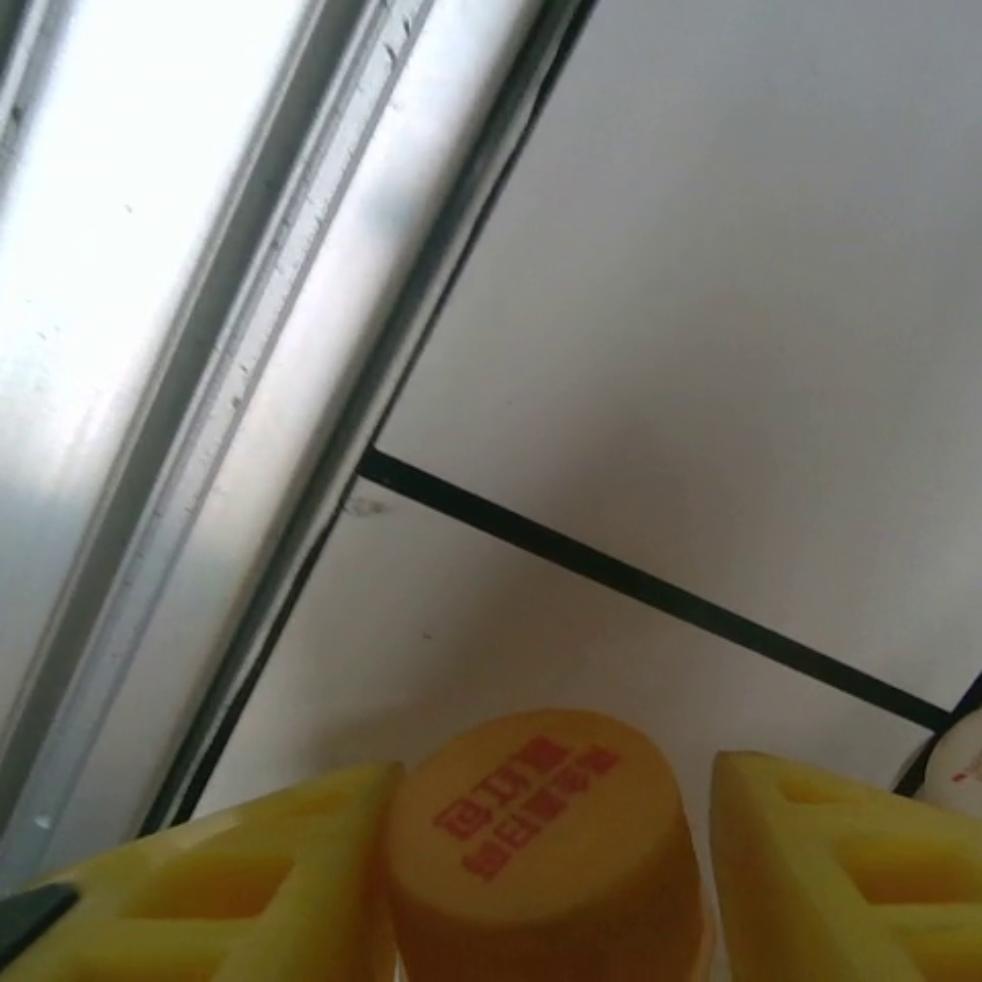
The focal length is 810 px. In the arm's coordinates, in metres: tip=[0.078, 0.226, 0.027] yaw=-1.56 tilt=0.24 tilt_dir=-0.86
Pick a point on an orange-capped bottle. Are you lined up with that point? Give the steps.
Orange-capped bottle: pixel (537, 805)
Where the gripper would land: (557, 797)
Error right in the picture ≈ -0.005 m
Error up in the picture ≈ 0.011 m
Picture right, in the arm's axes = (cos(yaw), sin(yaw)) = (cos(-1.56), sin(-1.56)) = (0.011, -1.000)
Picture up, in the arm's axes = (-sin(yaw), cos(yaw)) = (1.000, 0.011)
Move = error right × picture right + error up × picture up = -0.005 × (0.011, -1.000) + 0.011 × (1.000, 0.011) = (0.011, 0.005) m
Goal = tip + move = (0.078, 0.226) + (0.011, 0.005) = (0.089, 0.231) m
Distance to move = √(0.011² + 0.005²) = 0.012 m
Lined up (within 0.02 m)? 0.012 < 0.02, so yes
